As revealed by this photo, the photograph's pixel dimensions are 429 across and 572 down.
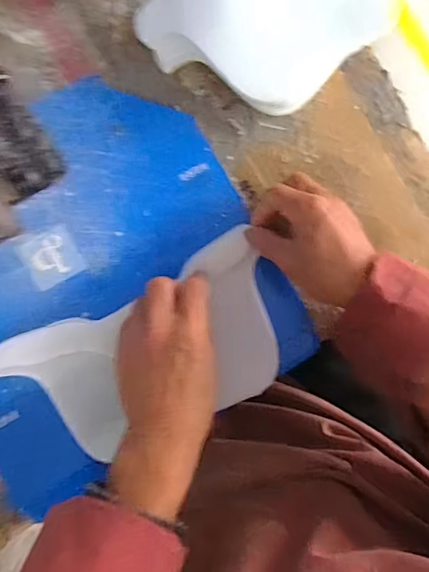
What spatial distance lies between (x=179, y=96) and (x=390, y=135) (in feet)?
0.70

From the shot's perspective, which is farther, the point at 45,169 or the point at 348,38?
the point at 348,38

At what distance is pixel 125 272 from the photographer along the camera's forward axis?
0.42 metres

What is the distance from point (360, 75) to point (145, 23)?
22.0 centimetres

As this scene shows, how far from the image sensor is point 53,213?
40.9 centimetres

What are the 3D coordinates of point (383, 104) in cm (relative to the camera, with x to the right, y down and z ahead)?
(17.3, -18.7, 44.8)

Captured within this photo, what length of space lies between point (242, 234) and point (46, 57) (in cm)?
24.5

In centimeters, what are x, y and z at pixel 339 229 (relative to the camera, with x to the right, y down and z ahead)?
(9.5, -4.4, 34.1)

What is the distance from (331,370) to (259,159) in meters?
0.24

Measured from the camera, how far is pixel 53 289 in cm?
41.6

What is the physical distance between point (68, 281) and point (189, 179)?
144 millimetres

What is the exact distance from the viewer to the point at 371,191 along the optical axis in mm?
439

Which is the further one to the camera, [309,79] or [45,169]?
[309,79]

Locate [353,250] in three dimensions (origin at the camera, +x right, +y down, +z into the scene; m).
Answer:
(0.104, -0.028, 0.337)

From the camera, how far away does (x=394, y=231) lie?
439 mm

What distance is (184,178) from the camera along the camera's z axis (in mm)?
424

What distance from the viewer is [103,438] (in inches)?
15.88

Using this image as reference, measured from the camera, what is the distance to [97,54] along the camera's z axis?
419mm

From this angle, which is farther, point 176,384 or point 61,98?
point 61,98

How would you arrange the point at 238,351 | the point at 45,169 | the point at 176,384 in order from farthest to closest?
the point at 238,351 → the point at 176,384 → the point at 45,169

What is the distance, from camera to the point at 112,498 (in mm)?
312

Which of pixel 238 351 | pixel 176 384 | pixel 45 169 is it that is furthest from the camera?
pixel 238 351

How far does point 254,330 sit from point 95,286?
0.15 m
